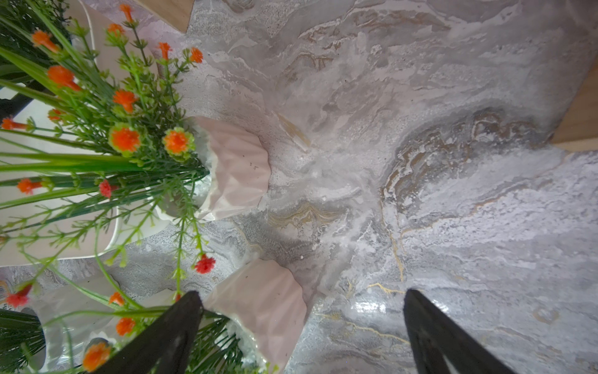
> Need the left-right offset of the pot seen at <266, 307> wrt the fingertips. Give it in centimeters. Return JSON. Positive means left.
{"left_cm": 2.8}
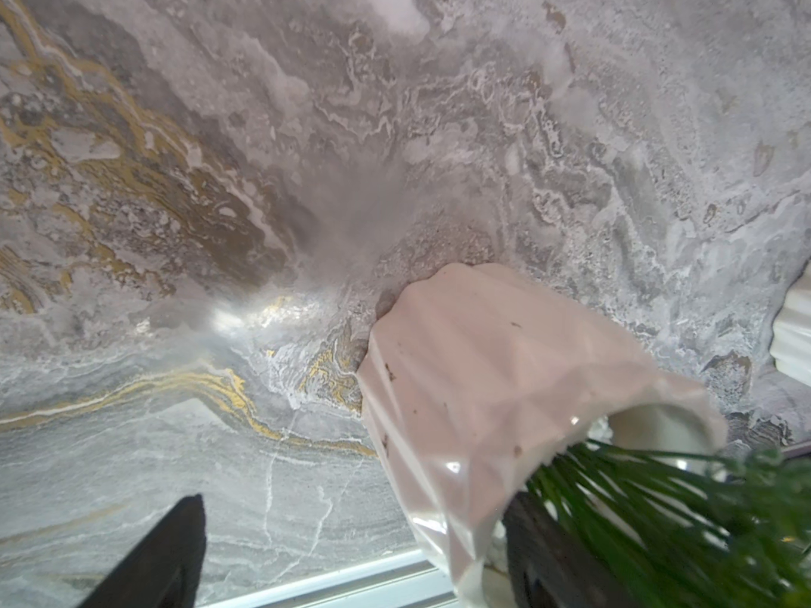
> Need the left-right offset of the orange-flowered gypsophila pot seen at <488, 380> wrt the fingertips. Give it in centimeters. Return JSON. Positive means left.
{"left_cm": -3.4}
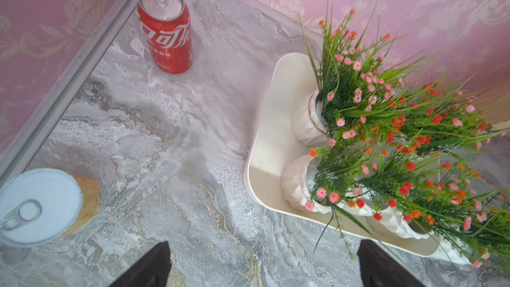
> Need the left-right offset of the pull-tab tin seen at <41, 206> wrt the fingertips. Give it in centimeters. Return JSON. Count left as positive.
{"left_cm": 24.0}
